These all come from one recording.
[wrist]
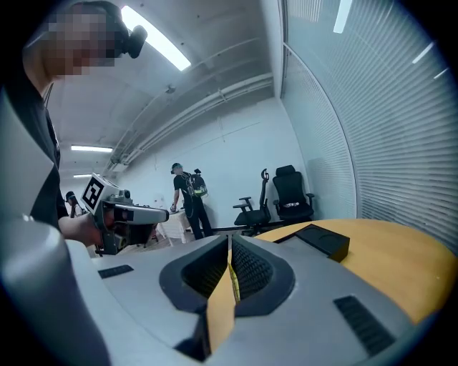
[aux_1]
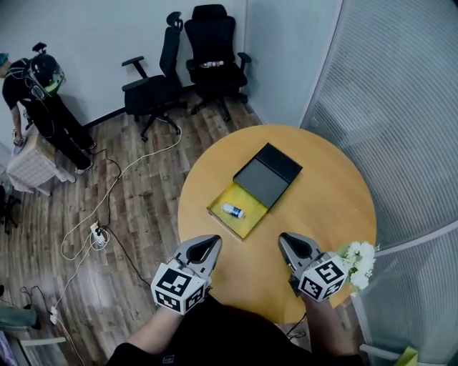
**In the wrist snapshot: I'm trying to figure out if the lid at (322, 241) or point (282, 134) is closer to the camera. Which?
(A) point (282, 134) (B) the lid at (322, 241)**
B

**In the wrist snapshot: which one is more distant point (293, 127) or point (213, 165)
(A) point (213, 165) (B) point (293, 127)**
A

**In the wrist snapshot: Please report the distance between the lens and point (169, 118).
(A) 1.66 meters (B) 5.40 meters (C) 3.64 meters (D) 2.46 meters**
D

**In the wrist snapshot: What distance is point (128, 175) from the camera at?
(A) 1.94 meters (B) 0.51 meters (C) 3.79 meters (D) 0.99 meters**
C

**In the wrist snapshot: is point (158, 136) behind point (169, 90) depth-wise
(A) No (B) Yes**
B

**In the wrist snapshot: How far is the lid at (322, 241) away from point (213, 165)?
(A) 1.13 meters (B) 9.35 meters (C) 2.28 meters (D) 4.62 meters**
C

